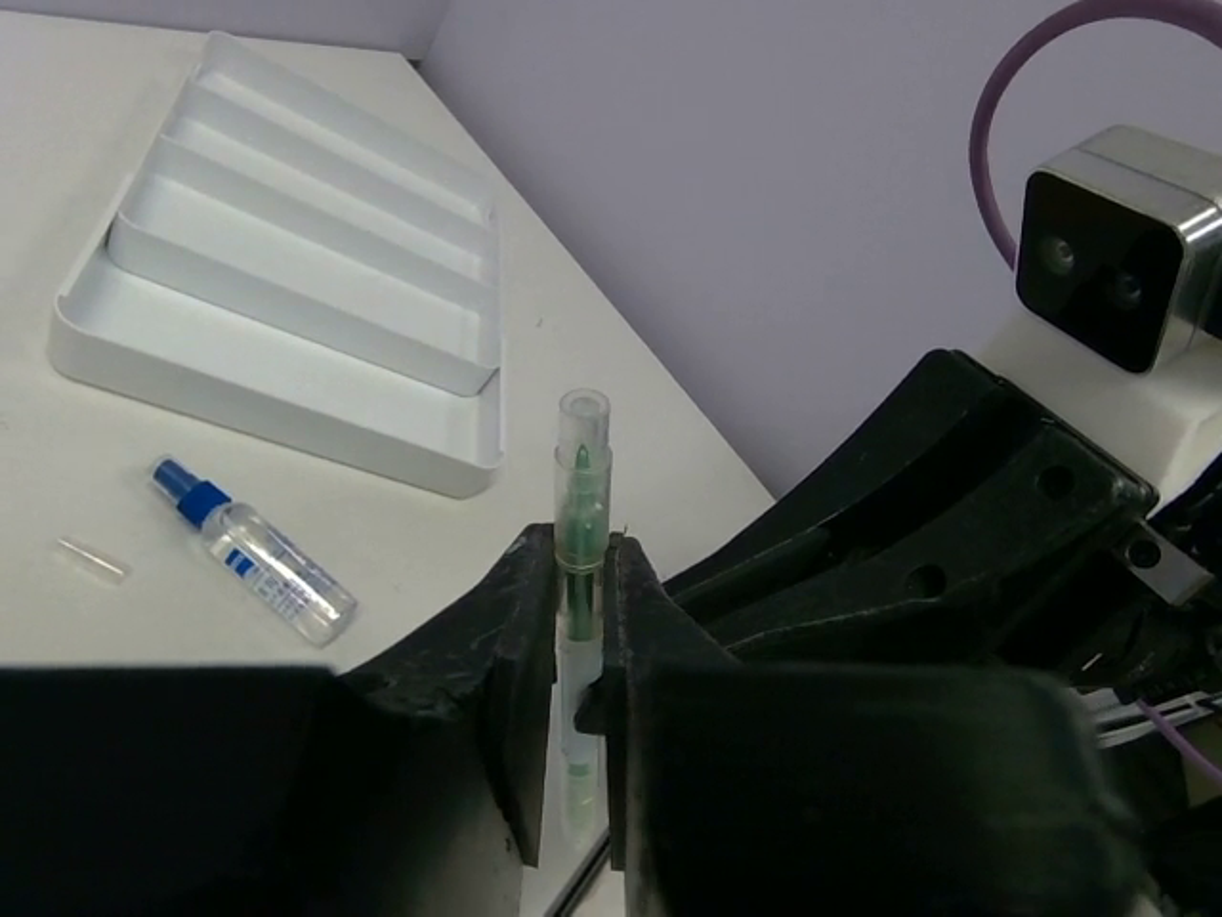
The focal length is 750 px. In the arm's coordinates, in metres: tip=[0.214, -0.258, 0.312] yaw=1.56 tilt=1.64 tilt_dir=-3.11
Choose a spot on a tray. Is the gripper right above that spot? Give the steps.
Tray: pixel (287, 287)
Going straight down, the gripper lands at: (198, 888)
Offset right in the picture ≈ -0.082 m (as if seen from straight overhead; perspective puts the point's pixel right of the landing spot)
Offset up in the picture ≈ 0.330 m
Picture right, in the arm's axes = (cos(yaw), sin(yaw)) = (cos(1.56), sin(1.56)) = (0.011, 1.000)
Picture up, in the arm's axes = (-sin(yaw), cos(yaw)) = (-1.000, 0.011)
Move = offset right · picture right + offset up · picture up = -0.082 · (0.011, 1.000) + 0.330 · (-1.000, 0.011) = (-0.331, -0.078) m
Goal = tip + move = (0.214, -0.258) + (-0.331, -0.078) = (-0.117, -0.336) m
Length of the move = √((-0.331)² + (-0.078)²) = 0.340 m
Lined up (within 0.02 m)? 0.340 ≥ 0.02, so no
